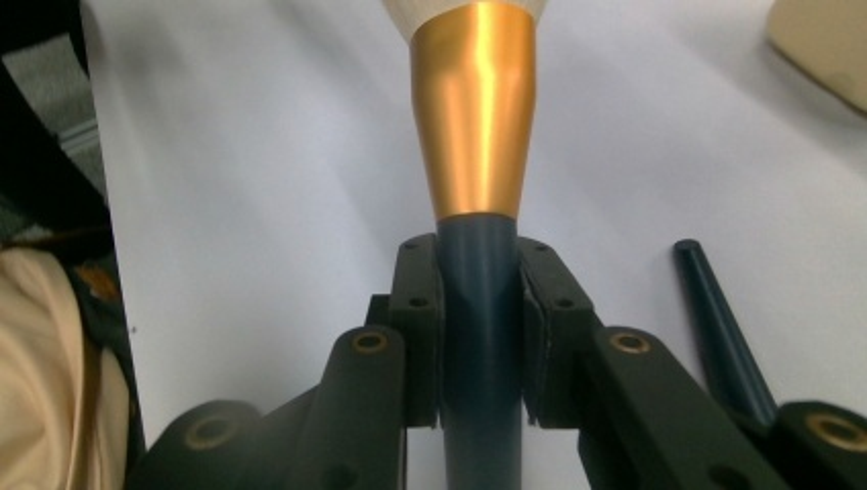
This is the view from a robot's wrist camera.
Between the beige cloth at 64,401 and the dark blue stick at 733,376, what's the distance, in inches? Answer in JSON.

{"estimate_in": 12.1}

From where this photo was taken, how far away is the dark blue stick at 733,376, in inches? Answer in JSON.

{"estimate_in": 5.6}

